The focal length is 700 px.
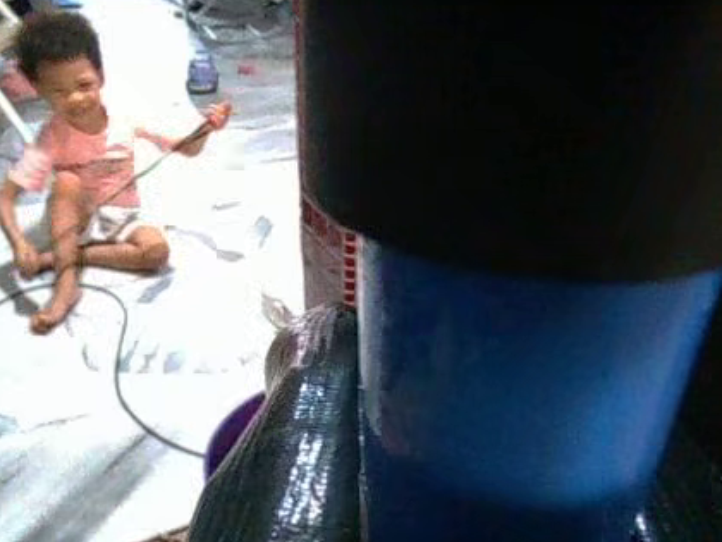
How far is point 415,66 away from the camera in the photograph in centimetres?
5.5

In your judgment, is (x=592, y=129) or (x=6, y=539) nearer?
(x=592, y=129)

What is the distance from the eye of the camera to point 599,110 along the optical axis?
0.171ft

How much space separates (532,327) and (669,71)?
0.073 ft

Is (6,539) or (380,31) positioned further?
(6,539)

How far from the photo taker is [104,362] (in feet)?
4.374

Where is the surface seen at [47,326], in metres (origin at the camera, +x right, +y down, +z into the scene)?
(-0.637, 0.112, 1.428)

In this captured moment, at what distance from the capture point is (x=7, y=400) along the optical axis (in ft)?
4.084

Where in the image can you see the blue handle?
(520, 413)

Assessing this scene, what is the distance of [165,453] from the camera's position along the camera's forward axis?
1.133 meters

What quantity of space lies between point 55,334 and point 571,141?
1.499 m

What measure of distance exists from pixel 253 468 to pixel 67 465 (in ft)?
3.889

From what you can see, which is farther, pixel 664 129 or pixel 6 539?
pixel 6 539

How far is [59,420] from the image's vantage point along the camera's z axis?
3.929 ft

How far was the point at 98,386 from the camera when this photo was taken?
1275 mm

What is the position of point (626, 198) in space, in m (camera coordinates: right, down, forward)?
(0.021, -0.006, 0.055)

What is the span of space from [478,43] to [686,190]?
0.066 feet

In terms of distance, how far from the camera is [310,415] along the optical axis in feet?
0.214
